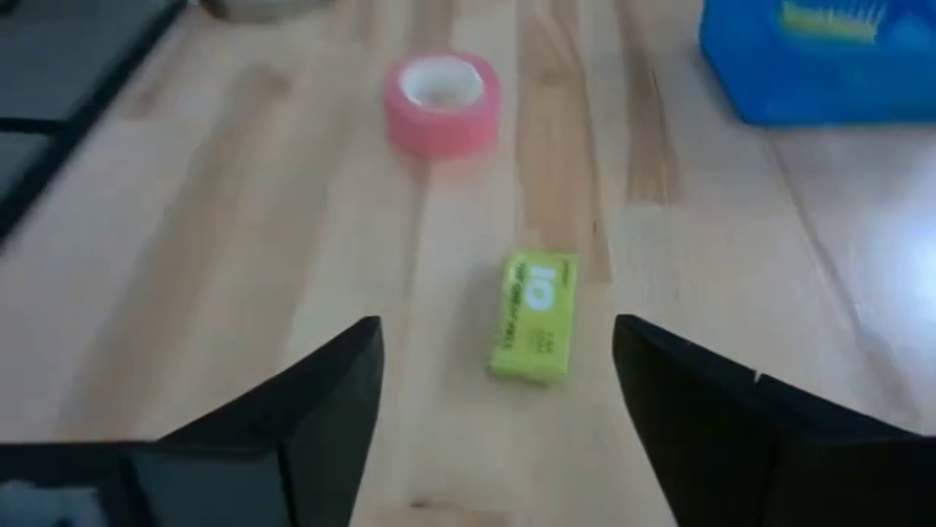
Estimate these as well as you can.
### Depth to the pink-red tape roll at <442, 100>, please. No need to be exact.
approximately 26 centimeters

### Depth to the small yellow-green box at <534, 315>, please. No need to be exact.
approximately 19 centimeters

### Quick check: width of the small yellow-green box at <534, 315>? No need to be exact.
approximately 3 centimeters

